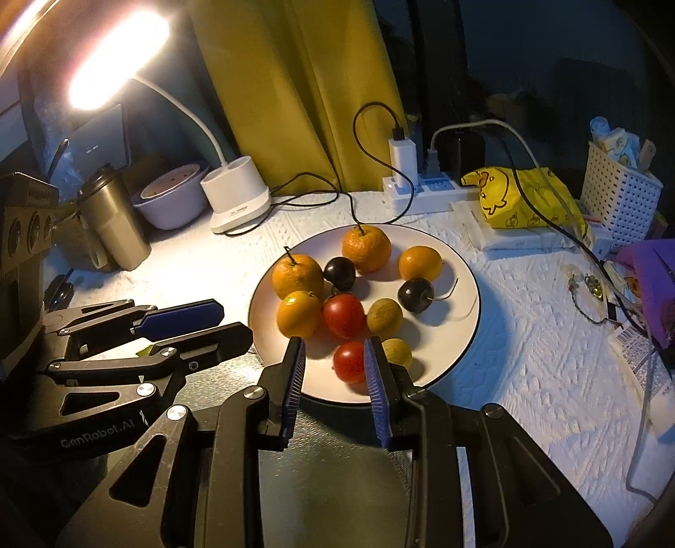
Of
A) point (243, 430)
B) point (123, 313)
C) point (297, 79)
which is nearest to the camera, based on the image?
point (243, 430)

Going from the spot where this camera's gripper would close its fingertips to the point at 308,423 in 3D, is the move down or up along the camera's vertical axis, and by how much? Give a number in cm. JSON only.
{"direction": "down", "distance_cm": 6.1}

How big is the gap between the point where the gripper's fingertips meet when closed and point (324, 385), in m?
0.047

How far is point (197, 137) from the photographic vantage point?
12.89 inches

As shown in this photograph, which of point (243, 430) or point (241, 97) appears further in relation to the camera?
point (241, 97)

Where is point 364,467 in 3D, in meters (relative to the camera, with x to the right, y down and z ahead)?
(0.018, 0.114, 0.123)

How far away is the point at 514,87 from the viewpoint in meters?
0.282

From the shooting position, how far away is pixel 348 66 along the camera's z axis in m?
0.239

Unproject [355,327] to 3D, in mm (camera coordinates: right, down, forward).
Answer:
(15, 36, 178)

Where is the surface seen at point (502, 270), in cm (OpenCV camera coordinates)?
(16.4, -0.5, 21.4)

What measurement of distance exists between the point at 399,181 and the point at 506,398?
0.272 meters

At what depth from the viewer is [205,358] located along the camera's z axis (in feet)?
0.349

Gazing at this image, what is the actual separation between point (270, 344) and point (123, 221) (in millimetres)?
321

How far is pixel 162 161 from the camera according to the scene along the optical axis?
16.76 inches

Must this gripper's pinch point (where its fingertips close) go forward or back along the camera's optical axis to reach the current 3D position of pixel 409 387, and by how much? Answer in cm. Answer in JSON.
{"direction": "back", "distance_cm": 4.6}

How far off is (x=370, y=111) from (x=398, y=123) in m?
0.039

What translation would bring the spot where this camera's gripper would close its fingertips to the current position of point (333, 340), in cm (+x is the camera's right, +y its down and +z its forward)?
(-0.2, 1.2, 6.3)

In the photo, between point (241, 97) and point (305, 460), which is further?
point (241, 97)

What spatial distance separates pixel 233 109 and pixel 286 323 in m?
0.333

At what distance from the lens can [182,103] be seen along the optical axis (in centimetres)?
26.8

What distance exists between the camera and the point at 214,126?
324mm

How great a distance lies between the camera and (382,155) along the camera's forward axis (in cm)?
32.4

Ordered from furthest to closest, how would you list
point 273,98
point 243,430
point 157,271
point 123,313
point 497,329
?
point 157,271
point 273,98
point 497,329
point 123,313
point 243,430

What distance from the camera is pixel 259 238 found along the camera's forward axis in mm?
330

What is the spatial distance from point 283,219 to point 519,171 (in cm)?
31.8

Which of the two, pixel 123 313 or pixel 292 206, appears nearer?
pixel 123 313

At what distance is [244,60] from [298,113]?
112 millimetres
